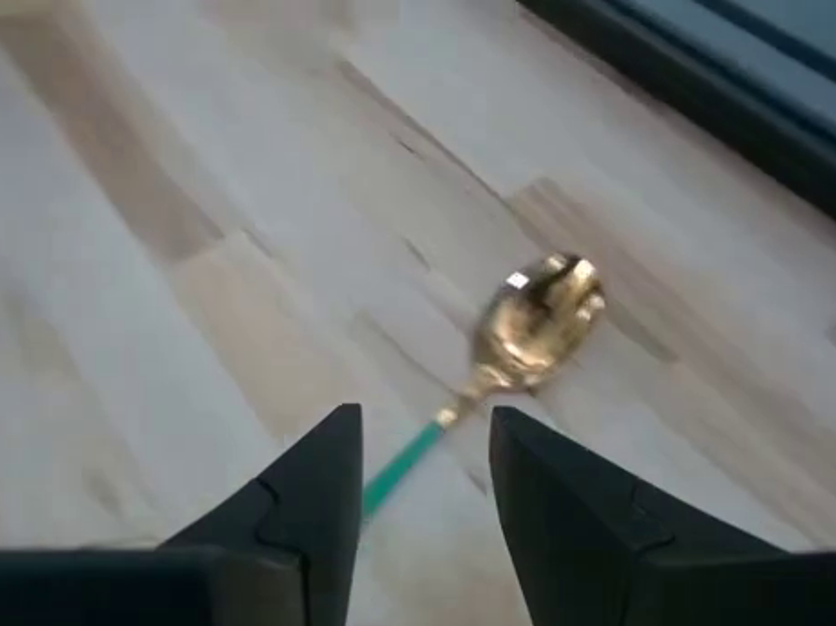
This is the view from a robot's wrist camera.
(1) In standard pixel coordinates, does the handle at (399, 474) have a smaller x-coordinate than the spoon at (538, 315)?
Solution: yes
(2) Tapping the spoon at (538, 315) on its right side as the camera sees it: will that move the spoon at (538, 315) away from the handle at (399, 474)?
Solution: no
